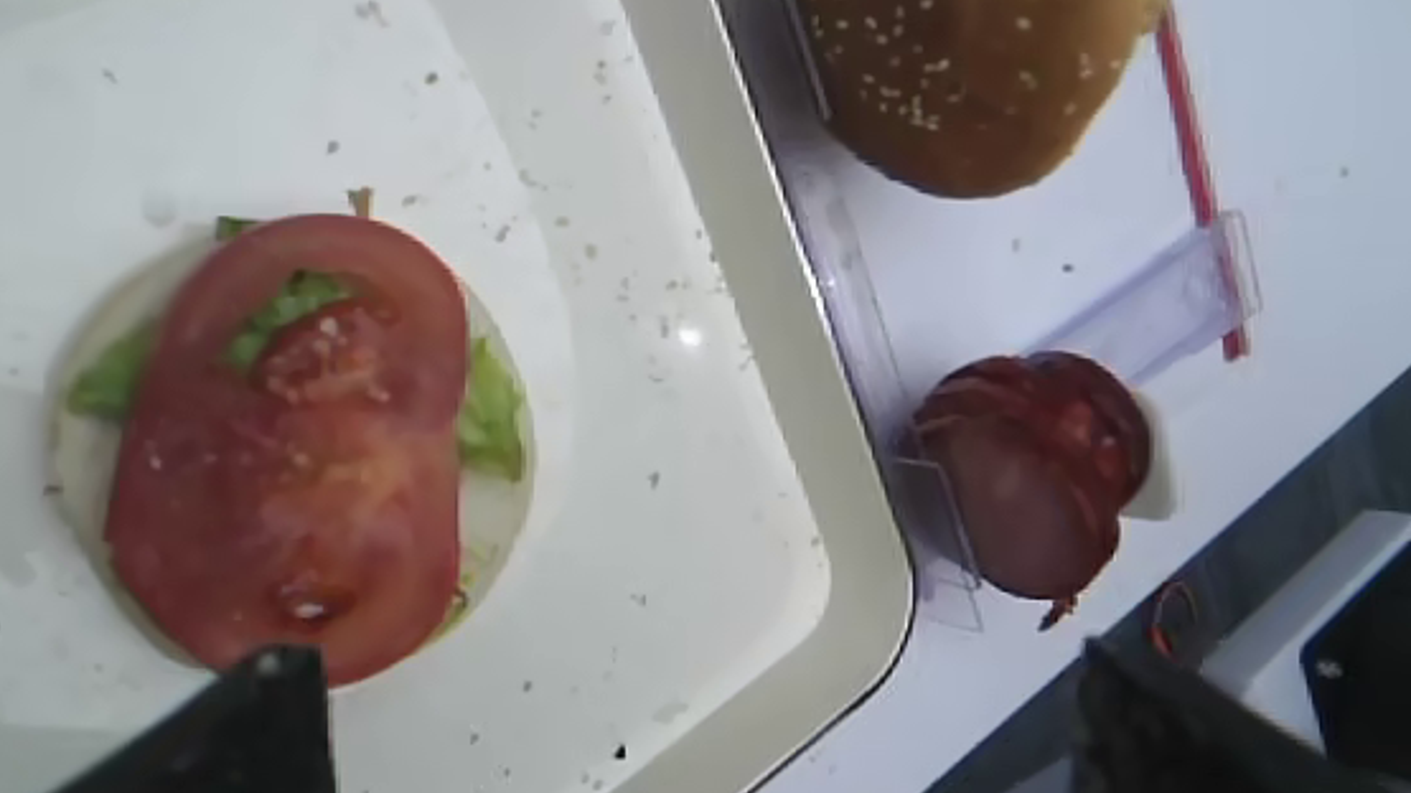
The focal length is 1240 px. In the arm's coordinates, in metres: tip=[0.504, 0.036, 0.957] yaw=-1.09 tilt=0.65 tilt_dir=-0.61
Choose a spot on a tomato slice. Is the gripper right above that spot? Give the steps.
Tomato slice: at (283, 489)
Where the gripper would land: (288, 538)
Offset right in the image: about 0.000 m
Offset up in the image: about 0.010 m
Image right, in the arm's axes = (cos(yaw), sin(yaw)) = (cos(-1.09), sin(-1.09)) = (0.462, -0.887)
Image up, in the arm's axes = (-sin(yaw), cos(yaw)) = (0.887, 0.462)
Move = offset right * image right + offset up * image up = 0.000 * (0.462, -0.887) + 0.010 * (0.887, 0.462) = (0.009, 0.005) m
New position = tip + move = (0.504, 0.036) + (0.009, 0.005) = (0.513, 0.041) m
Length of the move = sqrt(0.009^2 + 0.005^2) = 0.010 m
Lined up (within 0.02 m)? 0.010 < 0.02, so yes
